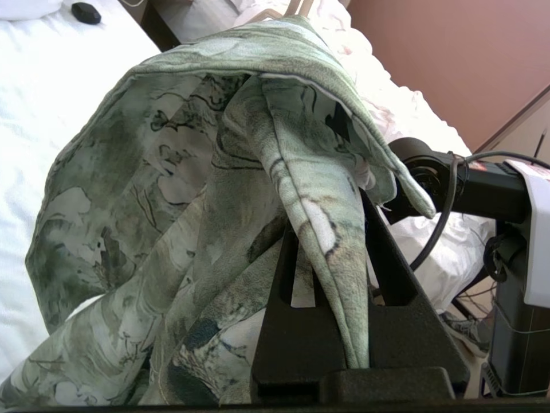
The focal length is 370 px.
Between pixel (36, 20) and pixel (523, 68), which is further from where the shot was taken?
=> Pixel (523, 68)
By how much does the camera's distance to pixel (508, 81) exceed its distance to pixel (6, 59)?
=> 196 centimetres
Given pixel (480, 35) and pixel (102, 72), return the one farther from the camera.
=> Pixel (480, 35)
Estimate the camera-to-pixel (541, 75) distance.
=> 260 centimetres
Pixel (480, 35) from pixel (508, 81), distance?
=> 40 centimetres
